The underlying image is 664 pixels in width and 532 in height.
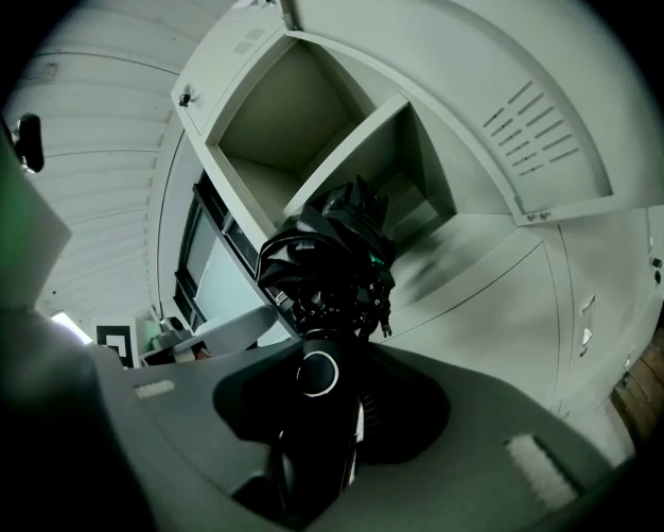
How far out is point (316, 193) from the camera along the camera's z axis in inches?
9.09

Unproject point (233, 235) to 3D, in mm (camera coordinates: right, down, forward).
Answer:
(-844, -262, 1239)

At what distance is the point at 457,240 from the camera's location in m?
0.20

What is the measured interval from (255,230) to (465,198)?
34.5 cm

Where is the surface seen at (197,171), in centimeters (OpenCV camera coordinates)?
(-133.7, -93.3, 117.0)

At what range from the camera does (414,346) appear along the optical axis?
0.17 m

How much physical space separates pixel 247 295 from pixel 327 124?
1.54 meters

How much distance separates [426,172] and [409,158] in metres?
0.06

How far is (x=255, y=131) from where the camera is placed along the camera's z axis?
261 millimetres

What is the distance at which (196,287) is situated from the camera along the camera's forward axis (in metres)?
2.18

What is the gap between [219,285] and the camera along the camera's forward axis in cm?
165.6

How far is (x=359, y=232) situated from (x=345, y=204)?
2.4cm

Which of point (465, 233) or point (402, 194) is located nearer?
point (465, 233)

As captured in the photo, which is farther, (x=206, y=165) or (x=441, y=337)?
(x=206, y=165)

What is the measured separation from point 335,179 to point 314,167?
381 mm

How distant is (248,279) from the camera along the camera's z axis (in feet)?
4.02

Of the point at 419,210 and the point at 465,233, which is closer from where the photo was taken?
the point at 465,233

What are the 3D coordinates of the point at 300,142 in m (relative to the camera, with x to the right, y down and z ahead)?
(-0.094, -0.367, 0.402)

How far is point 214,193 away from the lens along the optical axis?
1.38 m

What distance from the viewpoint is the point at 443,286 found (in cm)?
14.3

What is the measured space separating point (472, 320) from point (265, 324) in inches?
8.71

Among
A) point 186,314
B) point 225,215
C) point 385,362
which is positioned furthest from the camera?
point 186,314

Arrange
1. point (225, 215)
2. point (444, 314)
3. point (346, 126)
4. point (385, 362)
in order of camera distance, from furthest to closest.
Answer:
point (225, 215)
point (346, 126)
point (444, 314)
point (385, 362)
